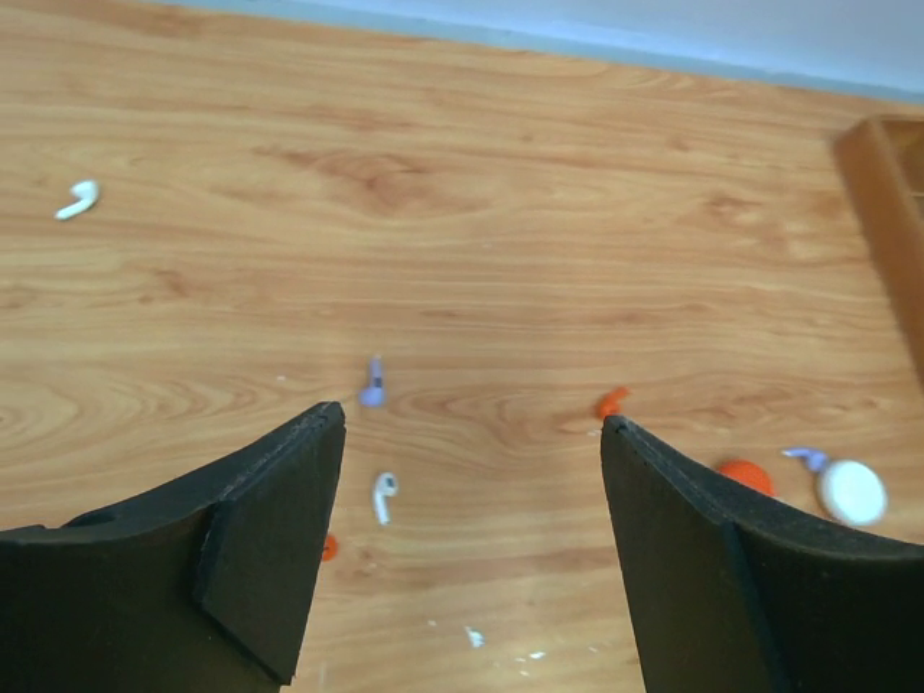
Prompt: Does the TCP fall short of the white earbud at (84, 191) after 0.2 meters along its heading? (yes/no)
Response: yes

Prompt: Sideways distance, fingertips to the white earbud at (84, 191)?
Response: left by 0.27 meters

